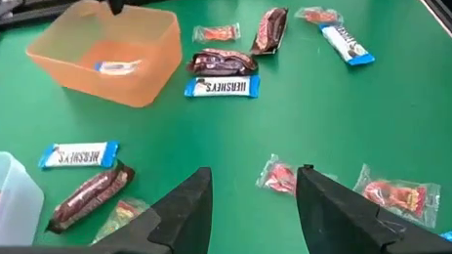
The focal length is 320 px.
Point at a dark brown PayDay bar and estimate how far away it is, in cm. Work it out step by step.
Location: (102, 186)
Edge pixels: (80, 186), (95, 207)
Size in the image = √((95 - 80)² + (207 - 186)²) = 26 px
Actual size ≈ 2.6 cm
Distance = focal length × actual size / size in the image = 320 × 2.6 / 26 = 32.0 cm
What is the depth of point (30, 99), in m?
0.46
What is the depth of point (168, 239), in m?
0.06
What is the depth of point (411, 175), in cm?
30.5
